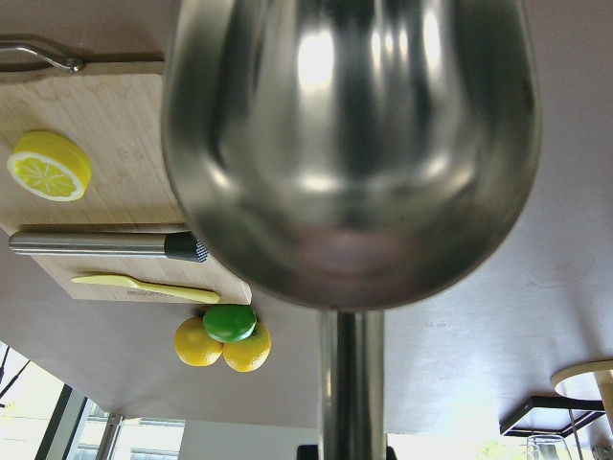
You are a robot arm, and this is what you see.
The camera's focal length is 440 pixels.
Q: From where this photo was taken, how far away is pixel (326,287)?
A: 11.9 cm
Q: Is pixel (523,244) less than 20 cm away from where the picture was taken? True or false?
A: false
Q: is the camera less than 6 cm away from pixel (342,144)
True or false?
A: false
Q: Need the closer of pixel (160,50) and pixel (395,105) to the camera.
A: pixel (395,105)
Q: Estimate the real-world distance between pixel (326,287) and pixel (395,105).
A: 5.2 cm
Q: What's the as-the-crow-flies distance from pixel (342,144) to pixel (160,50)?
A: 23.5 cm
